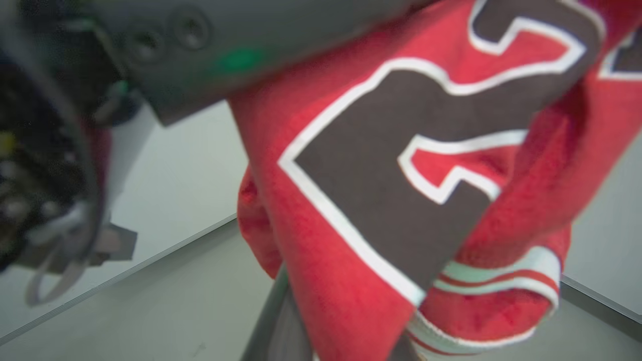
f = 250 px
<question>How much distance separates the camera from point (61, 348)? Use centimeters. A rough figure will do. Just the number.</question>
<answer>45</answer>
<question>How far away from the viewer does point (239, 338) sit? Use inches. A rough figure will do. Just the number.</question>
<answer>19</answer>
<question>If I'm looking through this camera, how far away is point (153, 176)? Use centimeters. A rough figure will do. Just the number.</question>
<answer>49</answer>
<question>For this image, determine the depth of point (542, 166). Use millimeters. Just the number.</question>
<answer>61</answer>
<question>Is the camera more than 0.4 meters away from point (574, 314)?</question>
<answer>yes</answer>
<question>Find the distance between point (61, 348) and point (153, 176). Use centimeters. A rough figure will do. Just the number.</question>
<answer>39</answer>
